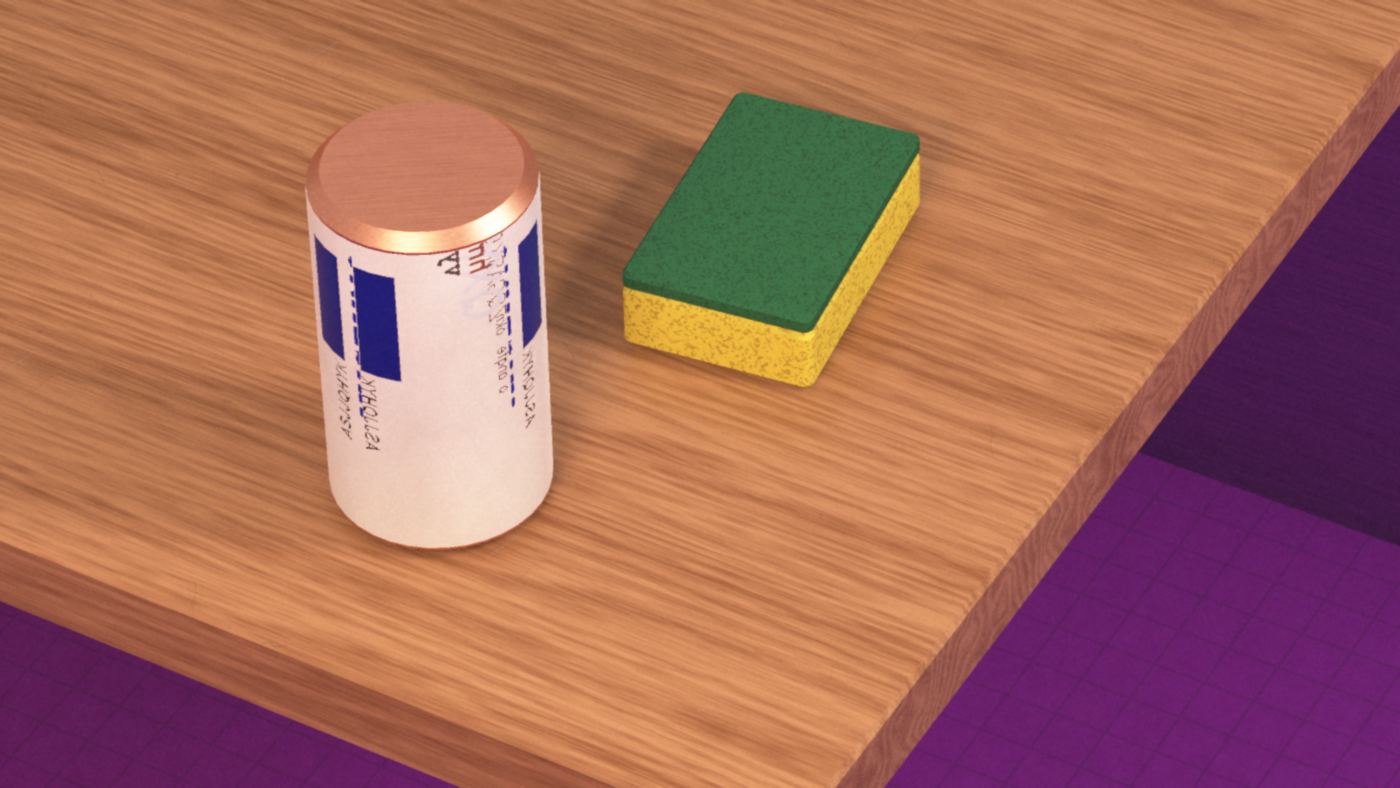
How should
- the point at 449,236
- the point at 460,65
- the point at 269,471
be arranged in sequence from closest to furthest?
the point at 449,236
the point at 269,471
the point at 460,65

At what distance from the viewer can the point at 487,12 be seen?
1.896 metres

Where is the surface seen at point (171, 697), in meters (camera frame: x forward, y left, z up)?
(2.524, 0.228, -0.131)

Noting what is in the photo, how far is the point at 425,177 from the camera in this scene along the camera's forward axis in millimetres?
1644

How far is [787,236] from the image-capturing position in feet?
5.795

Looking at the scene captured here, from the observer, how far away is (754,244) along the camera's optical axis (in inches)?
69.44

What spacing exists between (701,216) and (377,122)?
0.147 m

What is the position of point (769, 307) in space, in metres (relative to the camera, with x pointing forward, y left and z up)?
(1.742, -0.021, 0.026)

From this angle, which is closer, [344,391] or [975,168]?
[344,391]

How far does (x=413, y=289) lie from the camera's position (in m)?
1.635

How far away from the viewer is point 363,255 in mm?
1632

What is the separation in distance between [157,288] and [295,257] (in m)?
0.044

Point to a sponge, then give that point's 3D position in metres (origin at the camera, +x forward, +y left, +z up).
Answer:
[772, 239], at (1.765, -0.022, 0.047)

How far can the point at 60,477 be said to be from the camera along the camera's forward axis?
1734mm

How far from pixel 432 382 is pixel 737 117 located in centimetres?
19.3

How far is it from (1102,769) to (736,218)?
2.486 ft

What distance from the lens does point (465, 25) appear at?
1.892m

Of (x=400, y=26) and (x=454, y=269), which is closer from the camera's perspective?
(x=454, y=269)
